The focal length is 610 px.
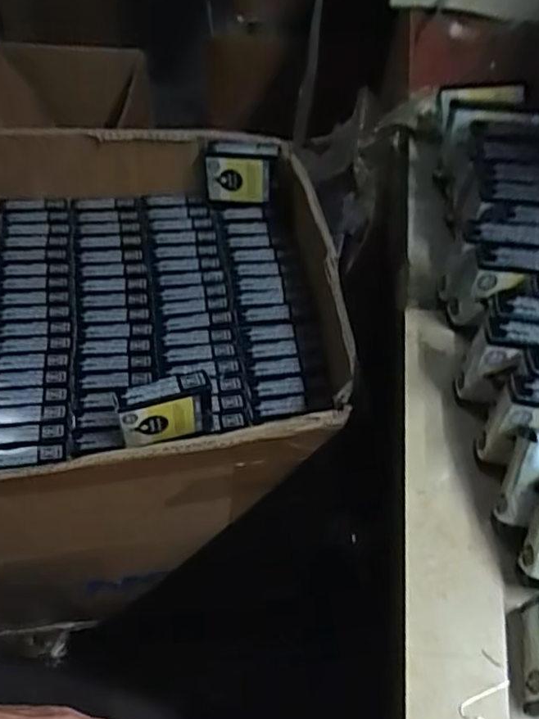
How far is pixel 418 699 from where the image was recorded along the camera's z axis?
272 mm

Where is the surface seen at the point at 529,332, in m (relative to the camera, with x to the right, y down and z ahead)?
(0.143, -0.011, 0.357)

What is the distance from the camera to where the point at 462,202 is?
18.85 inches

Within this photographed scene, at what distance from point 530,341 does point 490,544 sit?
113mm

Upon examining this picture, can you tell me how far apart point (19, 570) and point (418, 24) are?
2.237 ft

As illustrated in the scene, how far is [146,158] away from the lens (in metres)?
0.644

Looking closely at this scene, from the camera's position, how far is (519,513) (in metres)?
0.321

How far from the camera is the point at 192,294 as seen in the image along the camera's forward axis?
588 mm

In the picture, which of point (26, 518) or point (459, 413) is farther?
point (26, 518)

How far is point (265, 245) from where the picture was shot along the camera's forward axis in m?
0.637

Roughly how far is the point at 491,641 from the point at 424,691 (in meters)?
0.046

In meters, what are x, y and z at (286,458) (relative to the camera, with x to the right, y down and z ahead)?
(0.012, 0.076, 0.455)

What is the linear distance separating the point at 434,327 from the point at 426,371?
0.132ft

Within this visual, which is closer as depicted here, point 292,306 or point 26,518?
point 26,518

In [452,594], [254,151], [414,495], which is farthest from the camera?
[254,151]

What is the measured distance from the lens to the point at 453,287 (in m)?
0.429

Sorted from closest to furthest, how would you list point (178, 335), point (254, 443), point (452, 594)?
1. point (452, 594)
2. point (254, 443)
3. point (178, 335)

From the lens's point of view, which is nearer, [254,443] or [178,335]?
[254,443]

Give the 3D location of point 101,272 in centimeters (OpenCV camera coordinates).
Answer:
(-16.2, -7.9, 60.1)

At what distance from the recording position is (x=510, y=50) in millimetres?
683

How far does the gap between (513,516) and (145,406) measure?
0.256 m

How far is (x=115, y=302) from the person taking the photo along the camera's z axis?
0.585m

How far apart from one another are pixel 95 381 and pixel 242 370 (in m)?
0.127
